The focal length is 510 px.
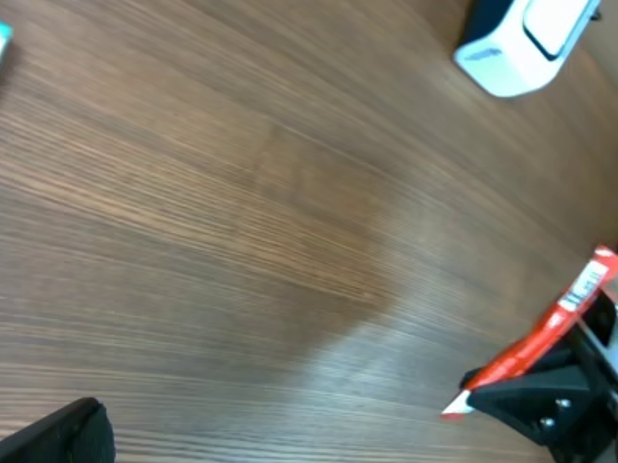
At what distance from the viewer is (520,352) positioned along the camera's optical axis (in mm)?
315

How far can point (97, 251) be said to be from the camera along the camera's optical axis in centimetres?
30.7

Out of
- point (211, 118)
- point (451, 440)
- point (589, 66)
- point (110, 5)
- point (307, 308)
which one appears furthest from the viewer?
point (589, 66)

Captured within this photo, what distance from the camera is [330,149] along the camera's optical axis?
15.44 inches

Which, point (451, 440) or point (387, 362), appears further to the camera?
point (451, 440)

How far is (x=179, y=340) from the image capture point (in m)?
0.339

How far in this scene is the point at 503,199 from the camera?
1.725 ft

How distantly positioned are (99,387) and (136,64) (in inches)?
7.53

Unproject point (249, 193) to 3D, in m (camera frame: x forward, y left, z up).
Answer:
(0.358, 0.040, 0.026)

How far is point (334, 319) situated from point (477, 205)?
8.01 inches

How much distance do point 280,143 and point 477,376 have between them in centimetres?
20.9

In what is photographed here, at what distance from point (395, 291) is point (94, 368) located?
0.806 ft

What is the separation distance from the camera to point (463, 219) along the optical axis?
0.493 metres

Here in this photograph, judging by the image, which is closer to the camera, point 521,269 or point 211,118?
point 211,118

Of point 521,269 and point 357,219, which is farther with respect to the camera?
point 521,269

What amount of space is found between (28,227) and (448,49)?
1.188 ft

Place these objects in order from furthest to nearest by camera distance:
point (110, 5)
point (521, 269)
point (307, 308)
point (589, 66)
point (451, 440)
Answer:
1. point (589, 66)
2. point (521, 269)
3. point (451, 440)
4. point (307, 308)
5. point (110, 5)

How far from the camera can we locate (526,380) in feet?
1.014

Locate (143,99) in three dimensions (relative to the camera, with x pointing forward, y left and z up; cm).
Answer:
(31.3, 9.6, 7.8)

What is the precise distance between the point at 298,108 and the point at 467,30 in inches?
7.64

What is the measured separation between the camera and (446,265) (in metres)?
0.484

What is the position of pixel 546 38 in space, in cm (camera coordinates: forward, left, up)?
(43.0, -20.9, 17.1)

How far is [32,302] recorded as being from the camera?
29.0 centimetres
